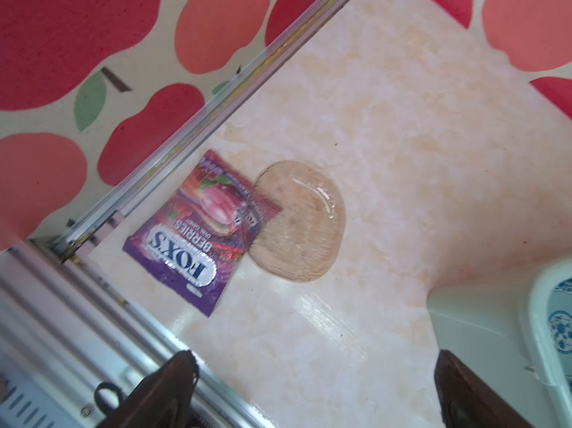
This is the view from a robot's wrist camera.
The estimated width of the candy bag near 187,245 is 11.5 cm.
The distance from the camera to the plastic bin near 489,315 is 26.3 cm.
